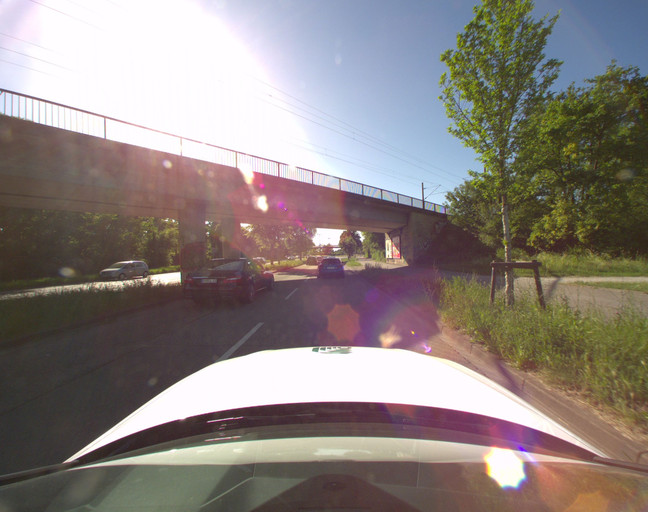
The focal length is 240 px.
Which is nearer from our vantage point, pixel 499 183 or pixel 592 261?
pixel 499 183

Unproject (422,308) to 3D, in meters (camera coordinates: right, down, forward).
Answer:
(2.33, 1.31, 6.00)

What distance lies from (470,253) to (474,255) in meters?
1.12

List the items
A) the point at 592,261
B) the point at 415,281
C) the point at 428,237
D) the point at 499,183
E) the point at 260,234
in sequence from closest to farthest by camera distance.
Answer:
the point at 499,183 < the point at 415,281 < the point at 592,261 < the point at 428,237 < the point at 260,234

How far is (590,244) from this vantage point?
43.1 ft

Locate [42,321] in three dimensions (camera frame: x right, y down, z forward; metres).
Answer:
(-5.85, 1.36, 4.96)

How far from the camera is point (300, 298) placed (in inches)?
341

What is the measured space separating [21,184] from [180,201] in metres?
5.28

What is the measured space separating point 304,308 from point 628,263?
14458 millimetres

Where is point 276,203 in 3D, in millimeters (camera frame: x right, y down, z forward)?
(-3282, -3214, 15321)

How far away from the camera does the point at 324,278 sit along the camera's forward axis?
54.0 feet

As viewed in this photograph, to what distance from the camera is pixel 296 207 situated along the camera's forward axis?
53.7 feet

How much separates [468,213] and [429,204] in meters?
6.33

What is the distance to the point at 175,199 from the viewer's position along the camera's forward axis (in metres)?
12.2

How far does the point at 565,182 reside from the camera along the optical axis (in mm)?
13089

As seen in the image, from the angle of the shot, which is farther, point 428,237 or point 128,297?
point 428,237

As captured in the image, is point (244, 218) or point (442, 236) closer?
point (244, 218)

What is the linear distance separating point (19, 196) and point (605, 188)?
90.2ft

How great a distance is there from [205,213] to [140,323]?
959 cm

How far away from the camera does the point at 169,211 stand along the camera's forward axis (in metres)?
15.3

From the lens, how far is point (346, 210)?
1950cm

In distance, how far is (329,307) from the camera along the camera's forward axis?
7.15 m

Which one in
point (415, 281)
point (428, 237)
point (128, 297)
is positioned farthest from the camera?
point (428, 237)
